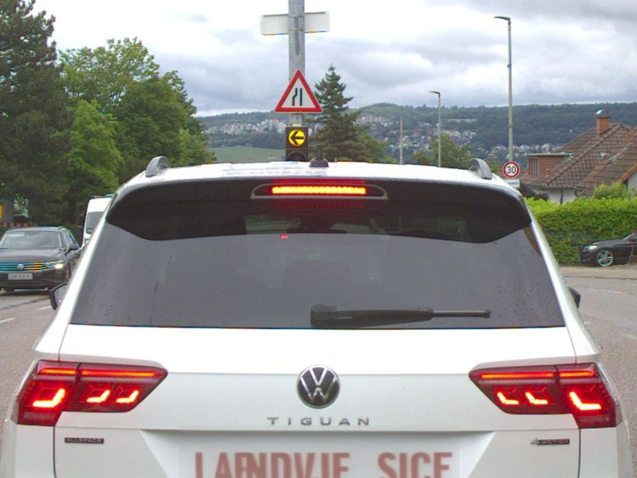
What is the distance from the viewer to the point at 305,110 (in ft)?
116

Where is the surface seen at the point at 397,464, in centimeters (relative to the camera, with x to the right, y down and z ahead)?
(20, 58, 540)

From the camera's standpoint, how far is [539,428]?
17.8ft

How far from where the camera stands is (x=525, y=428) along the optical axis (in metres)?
5.48

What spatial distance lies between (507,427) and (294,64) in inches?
1196

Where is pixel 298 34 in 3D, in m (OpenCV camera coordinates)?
(-0.33, -3.44, 35.59)

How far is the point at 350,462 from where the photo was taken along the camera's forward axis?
5.45 meters

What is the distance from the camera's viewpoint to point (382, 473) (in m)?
5.41

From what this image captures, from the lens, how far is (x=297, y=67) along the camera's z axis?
35.3 m

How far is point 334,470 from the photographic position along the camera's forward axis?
5.43 meters

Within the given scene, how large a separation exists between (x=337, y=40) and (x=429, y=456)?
99.4 ft

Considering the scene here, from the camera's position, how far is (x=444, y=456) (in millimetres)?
5389

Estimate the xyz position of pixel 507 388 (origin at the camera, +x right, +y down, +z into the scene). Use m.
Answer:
(0.49, 0.38, 5.41)

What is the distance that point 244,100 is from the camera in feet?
116
